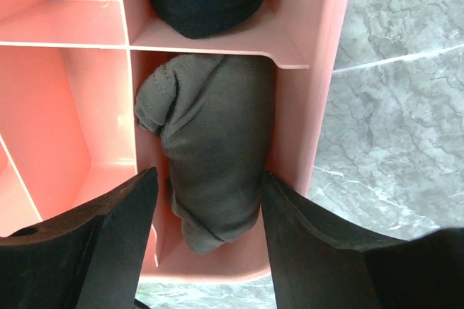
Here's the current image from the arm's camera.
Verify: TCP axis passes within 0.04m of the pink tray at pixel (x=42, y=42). no
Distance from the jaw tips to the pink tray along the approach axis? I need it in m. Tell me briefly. Looks like 0.012m.
